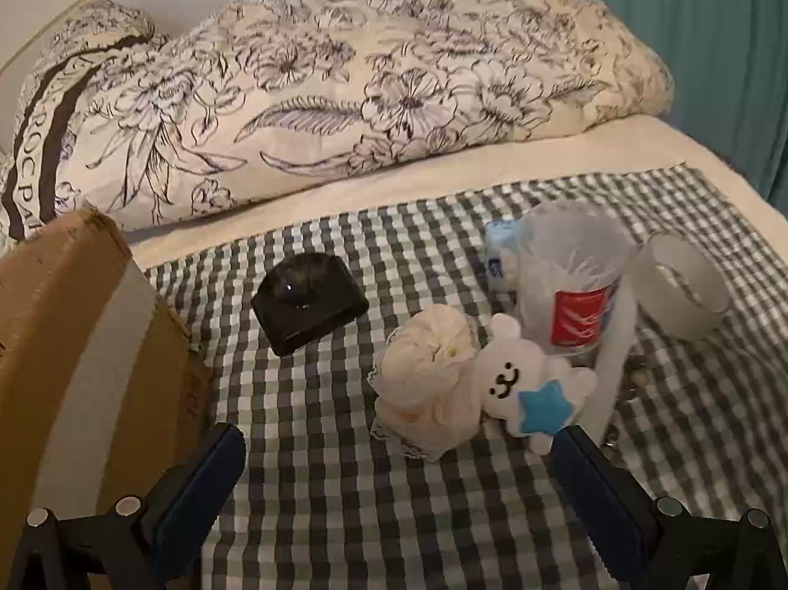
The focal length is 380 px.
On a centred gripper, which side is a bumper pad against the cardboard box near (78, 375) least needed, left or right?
right

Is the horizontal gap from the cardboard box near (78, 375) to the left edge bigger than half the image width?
no

